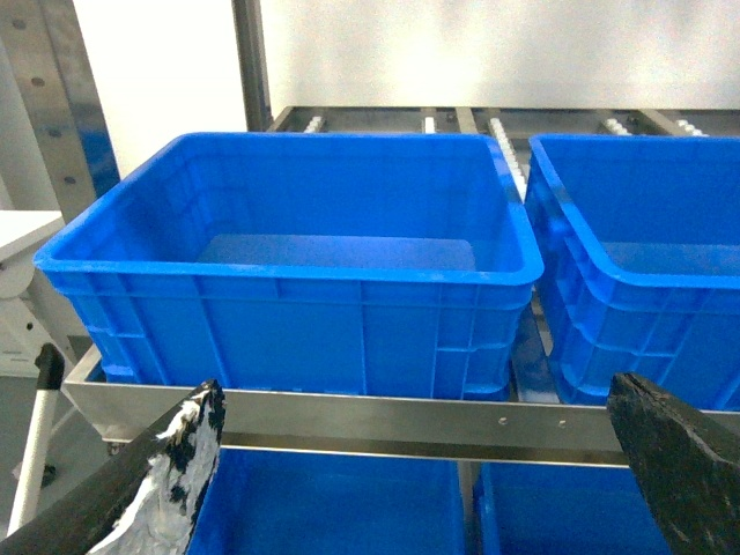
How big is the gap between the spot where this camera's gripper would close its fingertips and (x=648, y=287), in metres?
0.319

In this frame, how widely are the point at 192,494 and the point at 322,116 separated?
1.226 metres

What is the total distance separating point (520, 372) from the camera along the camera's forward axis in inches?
18.59

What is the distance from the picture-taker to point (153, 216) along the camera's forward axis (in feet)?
1.855

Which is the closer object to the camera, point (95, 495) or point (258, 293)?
point (95, 495)

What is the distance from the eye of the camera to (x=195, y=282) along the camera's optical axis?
1.255 feet

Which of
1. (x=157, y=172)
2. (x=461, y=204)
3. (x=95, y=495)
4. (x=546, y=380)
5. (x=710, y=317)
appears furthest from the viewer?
(x=461, y=204)

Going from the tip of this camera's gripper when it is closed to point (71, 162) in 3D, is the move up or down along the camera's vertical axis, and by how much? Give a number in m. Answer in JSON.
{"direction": "up", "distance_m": 0.164}

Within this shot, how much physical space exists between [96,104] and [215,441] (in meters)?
0.566

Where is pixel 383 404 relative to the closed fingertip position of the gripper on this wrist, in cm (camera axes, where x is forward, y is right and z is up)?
(34.9, -0.4, -8.8)

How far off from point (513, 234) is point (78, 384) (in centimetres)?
45.5

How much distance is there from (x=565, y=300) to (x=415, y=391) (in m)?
0.173

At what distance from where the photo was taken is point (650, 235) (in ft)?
2.209

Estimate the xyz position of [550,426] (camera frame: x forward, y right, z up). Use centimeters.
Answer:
(45.7, 17.1, -13.5)

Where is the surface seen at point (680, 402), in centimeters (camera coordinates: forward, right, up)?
(8.4, 5.5, -2.1)

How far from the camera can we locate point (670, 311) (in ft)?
1.210

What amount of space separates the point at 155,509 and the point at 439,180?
0.609 metres

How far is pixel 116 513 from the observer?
0.065 m

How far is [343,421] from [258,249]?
1.056ft

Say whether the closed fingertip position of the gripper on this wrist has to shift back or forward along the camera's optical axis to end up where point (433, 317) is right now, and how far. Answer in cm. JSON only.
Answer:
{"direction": "forward", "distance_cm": 28.9}

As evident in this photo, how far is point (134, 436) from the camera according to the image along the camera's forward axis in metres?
0.524

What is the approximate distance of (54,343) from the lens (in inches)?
41.89

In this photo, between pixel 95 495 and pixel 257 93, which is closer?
pixel 95 495

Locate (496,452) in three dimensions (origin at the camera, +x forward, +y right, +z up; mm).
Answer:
(486, 124, -171)

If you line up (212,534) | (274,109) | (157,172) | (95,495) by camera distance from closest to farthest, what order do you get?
(95,495)
(157,172)
(212,534)
(274,109)

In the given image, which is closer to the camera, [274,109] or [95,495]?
[95,495]

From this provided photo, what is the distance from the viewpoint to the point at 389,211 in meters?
0.675
